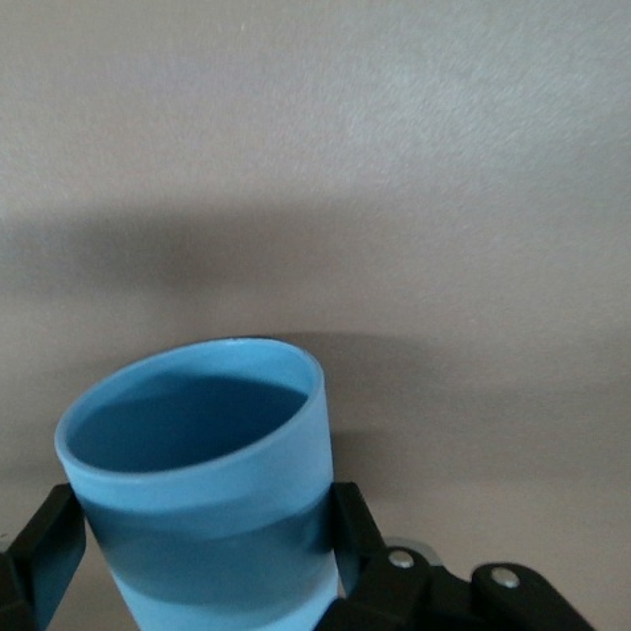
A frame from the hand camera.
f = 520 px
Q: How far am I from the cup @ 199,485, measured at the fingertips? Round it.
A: approximately 5 centimeters
